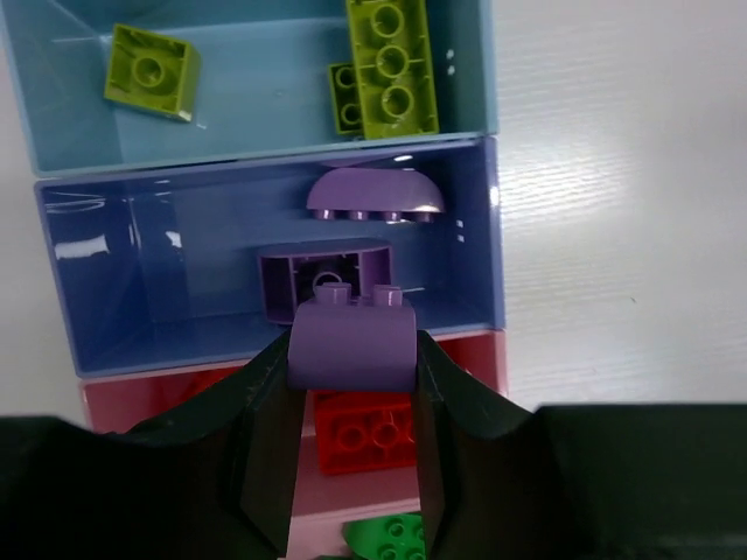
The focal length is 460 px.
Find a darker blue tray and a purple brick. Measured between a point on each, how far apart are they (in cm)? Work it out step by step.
Darker blue tray: at (153, 274), depth ≈ 23.3 cm
Purple brick: at (351, 338), depth ≈ 11.3 cm
Offset in the image plane ≈ 11.0 cm
Depth offset = 23.3 - 11.3 = 12.0 cm
Straight-line distance = √(offset in the image plane² + depth offset²) = √(11.0² + 12.0²) = 16.3 cm
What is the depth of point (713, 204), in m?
0.258
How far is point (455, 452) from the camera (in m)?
0.063
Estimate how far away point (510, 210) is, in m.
0.249
